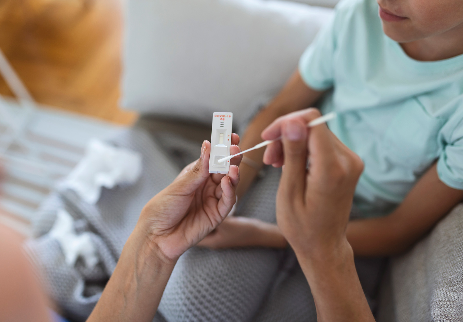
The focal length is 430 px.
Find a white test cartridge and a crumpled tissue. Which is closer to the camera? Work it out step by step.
White test cartridge: at (220, 142), depth ≈ 50.1 cm
Crumpled tissue: at (102, 170), depth ≈ 76.0 cm
Compare the depths: 50.1 < 76.0
Closer: white test cartridge
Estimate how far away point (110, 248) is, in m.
0.682
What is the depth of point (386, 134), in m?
0.615
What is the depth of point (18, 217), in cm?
100.5
